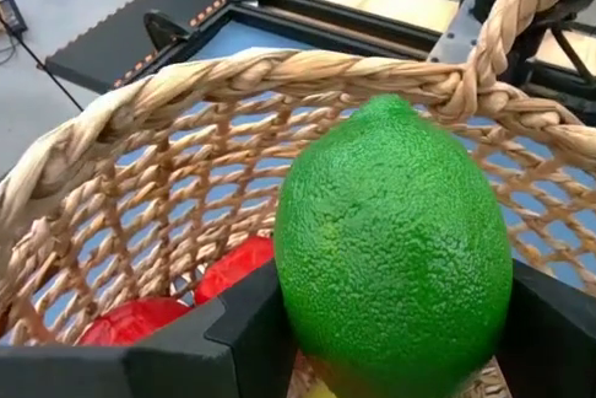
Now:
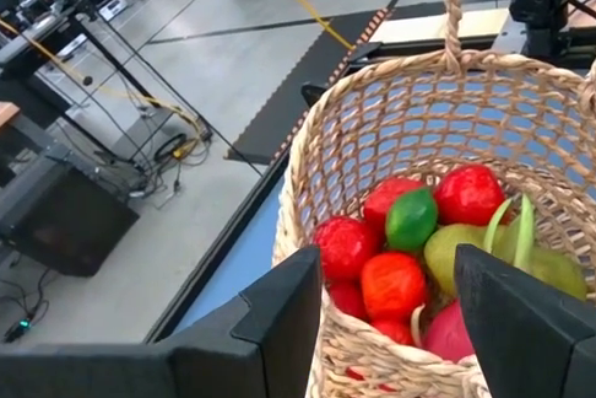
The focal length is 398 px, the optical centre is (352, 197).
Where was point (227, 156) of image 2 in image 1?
[43, 67]
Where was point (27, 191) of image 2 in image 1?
out of view
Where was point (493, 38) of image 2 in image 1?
[434, 37]
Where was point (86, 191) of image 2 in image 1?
out of view
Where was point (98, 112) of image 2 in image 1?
out of view
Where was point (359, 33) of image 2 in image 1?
out of view
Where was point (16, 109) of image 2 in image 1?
out of view
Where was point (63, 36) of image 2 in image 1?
out of view
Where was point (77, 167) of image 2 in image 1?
out of view
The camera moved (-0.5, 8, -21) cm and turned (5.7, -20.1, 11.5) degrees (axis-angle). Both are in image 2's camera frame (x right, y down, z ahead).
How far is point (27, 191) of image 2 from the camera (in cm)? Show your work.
Same point in image 1: out of view, so can't triangulate
Depth by eye ≈ 208.2 cm
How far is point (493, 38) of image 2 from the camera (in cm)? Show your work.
Same point in image 1: (434, 37)
Lens distortion: small
With the camera's turn undone = (434, 37) rotated by (-5.7, 20.1, -11.5) degrees = (555, 35)
Parallax in x = 555 − 493 = 62 px
Pixels from centre = 555 − 352 = 203 px
Depth = (focal length × move right − pixels from centre × move ahead) ÷ parallax = (398 × (-0.5) − 203 × (-21)) ÷ 62 = (-199 − (-4263)) ÷ 62 = 4064 ÷ 62 = 65.5 cm
